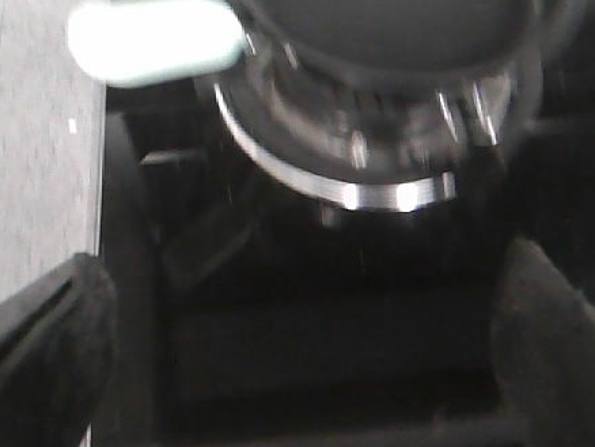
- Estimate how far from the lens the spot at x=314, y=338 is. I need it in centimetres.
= 30.7
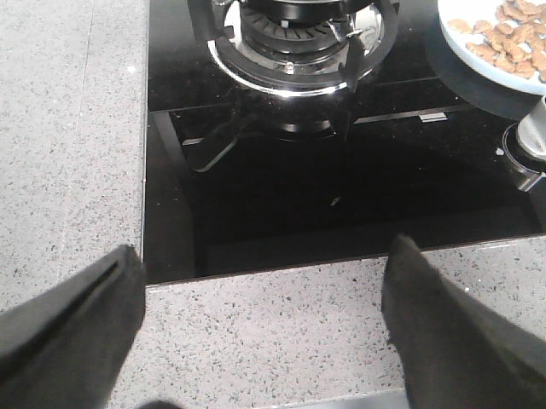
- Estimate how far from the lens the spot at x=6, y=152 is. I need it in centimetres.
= 35.6
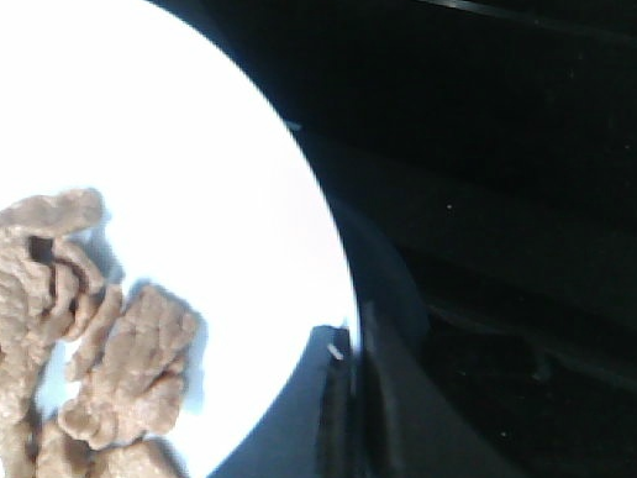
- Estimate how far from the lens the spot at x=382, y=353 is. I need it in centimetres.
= 9.9
